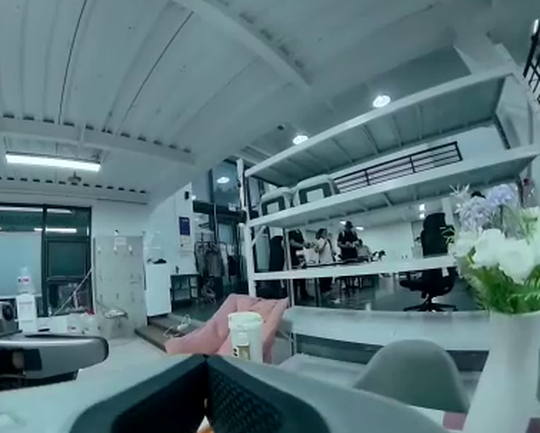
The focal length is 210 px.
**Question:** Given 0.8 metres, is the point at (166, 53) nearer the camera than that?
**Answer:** nope

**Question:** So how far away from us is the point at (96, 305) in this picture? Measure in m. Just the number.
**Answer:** 2.641

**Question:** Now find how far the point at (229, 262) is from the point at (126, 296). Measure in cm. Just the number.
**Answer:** 311.3

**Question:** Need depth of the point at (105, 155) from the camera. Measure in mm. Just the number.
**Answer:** 2614

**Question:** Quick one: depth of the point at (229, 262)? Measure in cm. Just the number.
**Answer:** 585.1

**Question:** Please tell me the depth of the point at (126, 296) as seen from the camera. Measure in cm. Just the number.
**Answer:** 307.5

